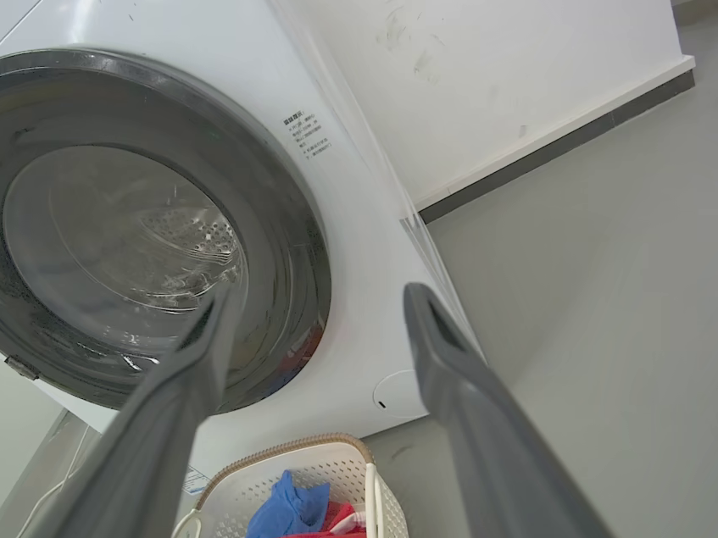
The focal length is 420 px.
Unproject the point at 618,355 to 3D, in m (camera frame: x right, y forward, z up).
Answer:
(0.367, 0.635, -0.124)

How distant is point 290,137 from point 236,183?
0.233 feet

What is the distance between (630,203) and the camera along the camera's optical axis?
83.9 centimetres

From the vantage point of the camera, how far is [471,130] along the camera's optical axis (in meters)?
1.028

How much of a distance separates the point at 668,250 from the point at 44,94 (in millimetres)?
870

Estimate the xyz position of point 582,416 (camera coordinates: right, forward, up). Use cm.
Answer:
(29.9, 59.5, -19.9)

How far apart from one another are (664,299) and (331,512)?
58.1 cm

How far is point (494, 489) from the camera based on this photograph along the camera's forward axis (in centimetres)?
6.8

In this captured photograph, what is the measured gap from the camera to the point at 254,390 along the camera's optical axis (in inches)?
21.81

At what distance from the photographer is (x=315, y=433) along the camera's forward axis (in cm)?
68.4

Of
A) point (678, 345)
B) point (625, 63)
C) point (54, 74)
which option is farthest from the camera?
point (625, 63)

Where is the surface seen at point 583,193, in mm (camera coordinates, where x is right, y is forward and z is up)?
(464, 928, 157)

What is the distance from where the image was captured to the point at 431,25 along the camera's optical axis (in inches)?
35.52

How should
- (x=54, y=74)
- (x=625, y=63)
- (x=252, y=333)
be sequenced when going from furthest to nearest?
(x=625, y=63) → (x=252, y=333) → (x=54, y=74)

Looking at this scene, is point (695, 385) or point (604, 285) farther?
point (604, 285)

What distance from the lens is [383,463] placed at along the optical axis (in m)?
0.683

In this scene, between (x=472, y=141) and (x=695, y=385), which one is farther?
(x=472, y=141)

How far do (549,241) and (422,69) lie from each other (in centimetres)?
45.9

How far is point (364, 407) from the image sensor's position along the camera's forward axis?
65.4cm

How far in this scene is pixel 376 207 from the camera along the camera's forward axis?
46.7cm

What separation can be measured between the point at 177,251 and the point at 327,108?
0.281 meters

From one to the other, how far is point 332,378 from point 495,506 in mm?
565

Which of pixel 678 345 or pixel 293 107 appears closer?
pixel 293 107
